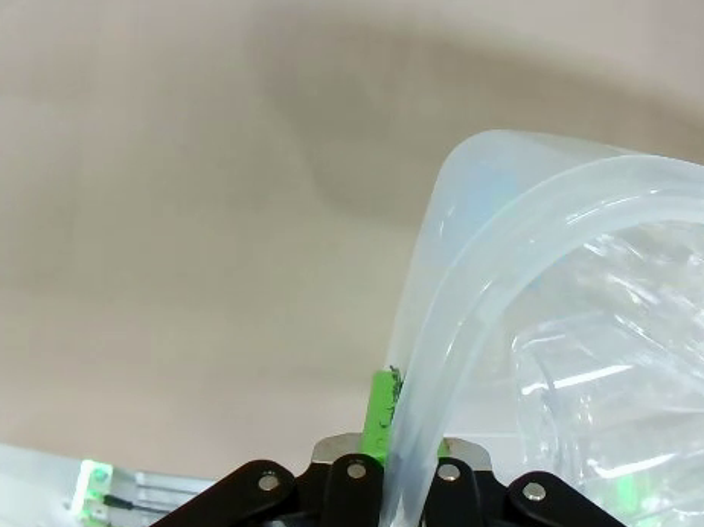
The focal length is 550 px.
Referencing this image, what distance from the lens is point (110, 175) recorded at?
0.281 m

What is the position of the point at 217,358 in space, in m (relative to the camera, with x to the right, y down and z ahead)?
(-0.086, 0.060, 0.342)

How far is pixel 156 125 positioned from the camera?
271mm

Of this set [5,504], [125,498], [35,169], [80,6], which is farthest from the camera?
[125,498]

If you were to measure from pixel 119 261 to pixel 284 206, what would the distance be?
0.103 meters

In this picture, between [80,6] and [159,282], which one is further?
[159,282]

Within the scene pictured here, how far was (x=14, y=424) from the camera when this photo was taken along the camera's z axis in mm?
354

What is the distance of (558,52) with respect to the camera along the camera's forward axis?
0.889 ft

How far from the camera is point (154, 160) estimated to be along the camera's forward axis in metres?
0.280

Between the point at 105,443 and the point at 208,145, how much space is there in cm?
24.1

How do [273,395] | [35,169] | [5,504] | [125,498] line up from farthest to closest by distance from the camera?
1. [125,498]
2. [5,504]
3. [273,395]
4. [35,169]

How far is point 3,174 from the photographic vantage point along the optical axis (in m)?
0.272

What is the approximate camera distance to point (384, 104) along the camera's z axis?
278 millimetres

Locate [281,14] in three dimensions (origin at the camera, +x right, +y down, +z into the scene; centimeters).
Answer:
(-3.5, -12.3, 25.2)

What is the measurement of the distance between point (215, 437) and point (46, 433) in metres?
0.135

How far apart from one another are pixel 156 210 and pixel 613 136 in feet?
0.874

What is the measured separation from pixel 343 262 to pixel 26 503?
40.3 cm

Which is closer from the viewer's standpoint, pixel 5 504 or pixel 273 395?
pixel 273 395

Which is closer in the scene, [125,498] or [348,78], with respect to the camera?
[348,78]

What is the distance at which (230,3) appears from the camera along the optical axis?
24.7cm

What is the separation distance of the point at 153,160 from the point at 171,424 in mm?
189

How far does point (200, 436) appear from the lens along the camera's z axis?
1.220 feet

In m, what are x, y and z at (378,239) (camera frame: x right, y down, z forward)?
(0.015, -0.013, 0.314)
